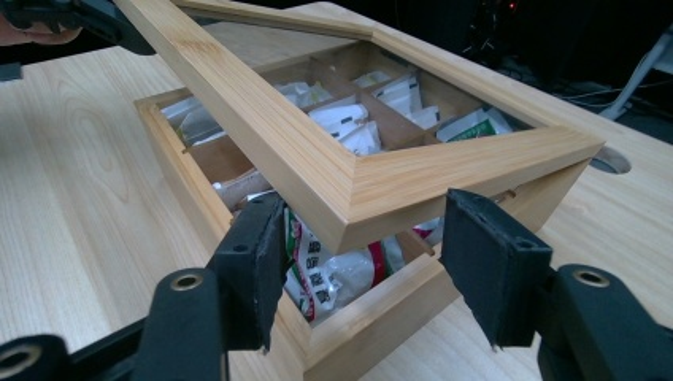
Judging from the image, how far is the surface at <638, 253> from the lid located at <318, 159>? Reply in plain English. A string stretched from the surface at <638, 253> to the lid located at <318, 159> would measure 29.8cm.
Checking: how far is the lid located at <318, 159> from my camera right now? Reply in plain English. Relative to the camera, the lid located at <318, 159> sits at a depth of 9.8cm.
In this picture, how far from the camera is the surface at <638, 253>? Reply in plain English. From the viewpoint of this photo, the surface at <638, 253> is 26.6cm away.
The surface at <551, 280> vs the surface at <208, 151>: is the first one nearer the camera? Yes.
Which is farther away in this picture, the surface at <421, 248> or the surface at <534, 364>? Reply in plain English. Comparing the surface at <534, 364> and the surface at <421, 248>, the more distant object is the surface at <534, 364>.
